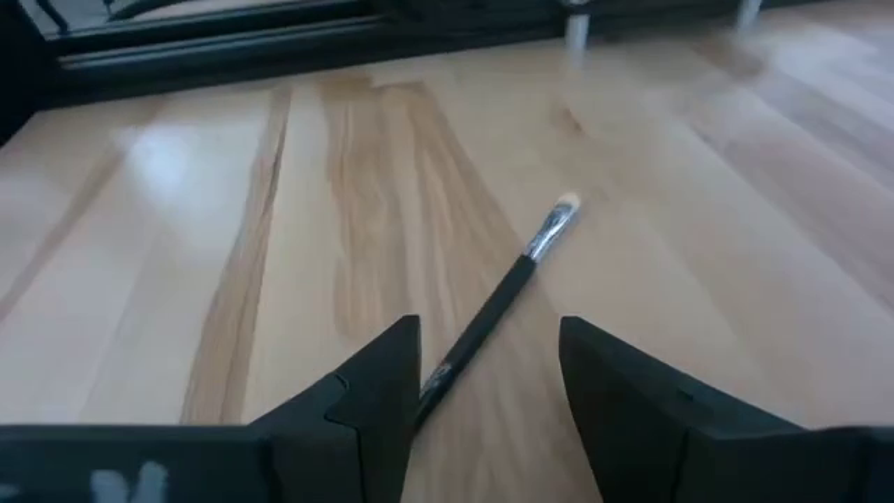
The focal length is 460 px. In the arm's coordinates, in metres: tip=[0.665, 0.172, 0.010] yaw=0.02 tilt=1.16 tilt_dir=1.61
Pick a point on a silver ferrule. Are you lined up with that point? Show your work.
Silver ferrule: pixel (563, 211)
Where the gripper would land if it went straight down: (491, 367)
Gap right in the image ≈ 0.029 m
Gap up in the image ≈ 0.060 m
Image right, in the arm's axes = (cos(yaw), sin(yaw)) = (cos(0.02), sin(0.02)) = (1.000, 0.020)
Image up, in the arm's axes = (-sin(yaw), cos(yaw)) = (-0.020, 1.000)
Move = gap right * image right + gap up * image up = 0.029 * (1.000, 0.020) + 0.060 * (-0.020, 1.000) = (0.028, 0.061) m
New position = tip + move = (0.665, 0.172) + (0.028, 0.061) = (0.693, 0.233) m
Length of the move = sqrt(0.028^2 + 0.061^2) = 0.067 m
Lined up (within 0.02 m)? 0.067 >= 0.02, so no
